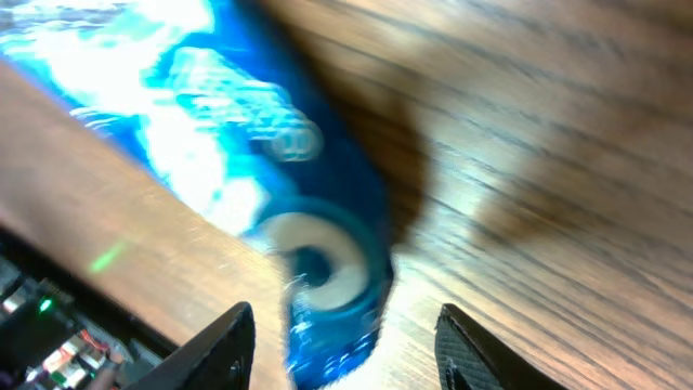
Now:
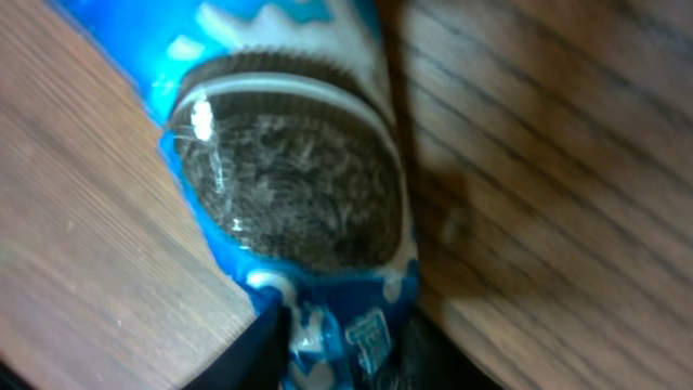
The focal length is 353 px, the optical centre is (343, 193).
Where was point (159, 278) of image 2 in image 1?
[163, 212]
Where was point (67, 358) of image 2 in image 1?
[161, 305]
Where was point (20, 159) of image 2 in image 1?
[49, 143]
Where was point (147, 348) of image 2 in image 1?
[192, 279]
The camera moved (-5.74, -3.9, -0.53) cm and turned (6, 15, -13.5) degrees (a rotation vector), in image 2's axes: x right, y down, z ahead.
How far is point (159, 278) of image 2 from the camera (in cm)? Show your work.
Match in image 1: (163, 212)
Lens distortion: small
With the camera's turn undone = (163, 212) rotated by (-6, -15, 13.5) degrees = (20, 193)
Shift in x = 20 - 159 = -139 px
Pixels from centre = 20 - 343 = -323 px
Depth = (focal length * move right - pixels from centre * move ahead) / shift = (353 * (-5.74) - (-323) * (-0.53)) / (-139) = (-2026.22 - 171.19) / (-139) = -2197.41 / (-139) = 15.8 cm
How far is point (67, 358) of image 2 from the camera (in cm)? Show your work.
Match in image 1: (161, 305)
Lens distortion: small
With the camera's turn undone = (161, 305) rotated by (-6, -15, 13.5) degrees = (-22, 306)
Shift in x = -22 - 67 = -89 px
Pixels from centre = -22 - 343 = -365 px
Depth = (focal length * move right - pixels from centre * move ahead) / shift = (353 * (-5.74) - (-365) * (-0.53)) / (-89) = (-2026.22 - 193.45) / (-89) = -2219.67 / (-89) = 24.9 cm
